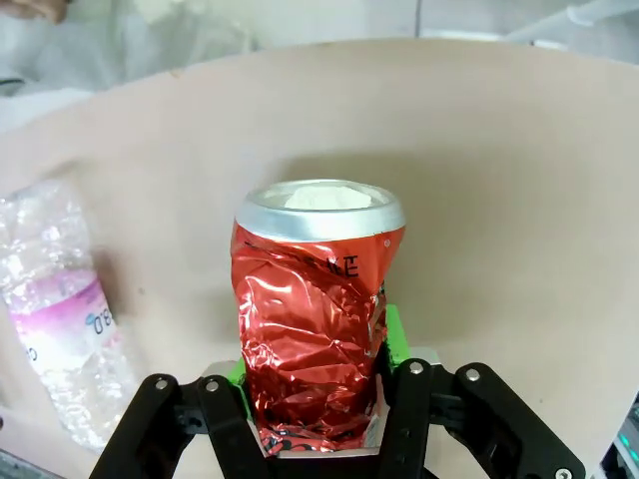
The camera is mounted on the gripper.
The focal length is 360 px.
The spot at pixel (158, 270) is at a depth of 156 millimetres.
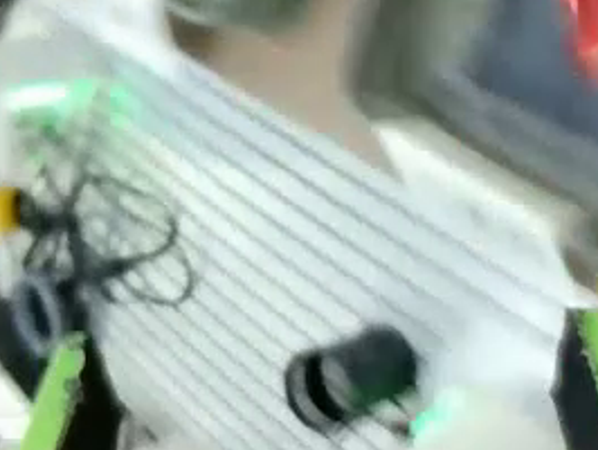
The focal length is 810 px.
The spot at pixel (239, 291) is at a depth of 916 millimetres.
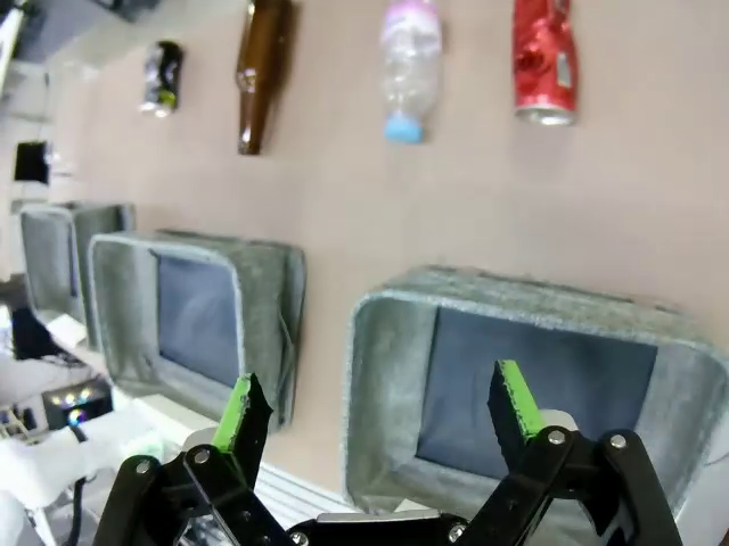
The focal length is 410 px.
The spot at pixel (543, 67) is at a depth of 276 millimetres.
